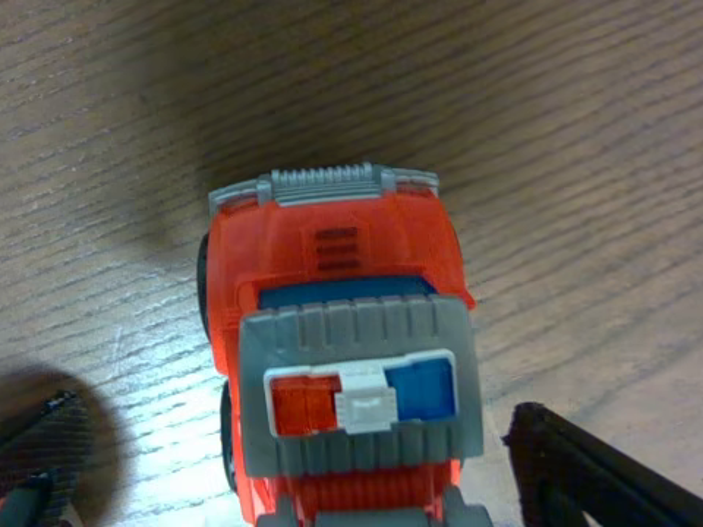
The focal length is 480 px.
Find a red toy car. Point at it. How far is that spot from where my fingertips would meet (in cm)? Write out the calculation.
Where the fingertips would meet: pixel (293, 436), depth ≈ 9.5 cm
Red toy car: pixel (336, 300), depth ≈ 7.8 cm
Ahead = object depth - fingertip depth = 7.8 - 9.5 = -1.7 cm
Right of the fingertips ≈ 0.7 cm
Down from the fingertips ≈ -2.8 cm
Distance = √(ahead² + right² + down²) = √((-1.7)² + 0.7² + (-2.8)²) = 3.3 cm
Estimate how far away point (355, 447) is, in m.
0.07
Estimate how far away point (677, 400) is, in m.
0.15
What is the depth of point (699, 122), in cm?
13.4
